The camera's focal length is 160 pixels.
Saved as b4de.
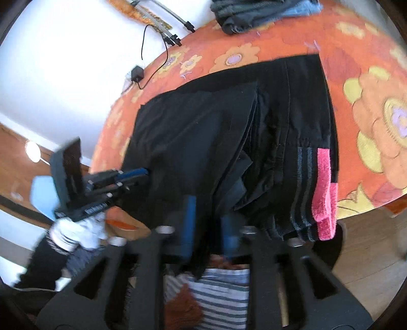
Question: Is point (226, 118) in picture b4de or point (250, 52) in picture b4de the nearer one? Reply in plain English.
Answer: Point (226, 118) in picture b4de is nearer.

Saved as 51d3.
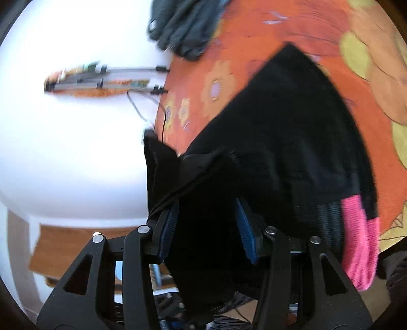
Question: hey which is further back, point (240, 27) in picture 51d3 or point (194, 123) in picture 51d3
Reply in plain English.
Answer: Point (194, 123) in picture 51d3 is further away.

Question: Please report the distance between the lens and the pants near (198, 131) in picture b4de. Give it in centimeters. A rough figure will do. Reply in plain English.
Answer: Close to 16 centimetres.

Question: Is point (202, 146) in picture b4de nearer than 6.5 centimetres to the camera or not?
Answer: no

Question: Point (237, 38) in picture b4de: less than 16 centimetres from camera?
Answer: no

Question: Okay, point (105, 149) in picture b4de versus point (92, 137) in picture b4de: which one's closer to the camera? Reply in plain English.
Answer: Point (105, 149) in picture b4de, it seems.

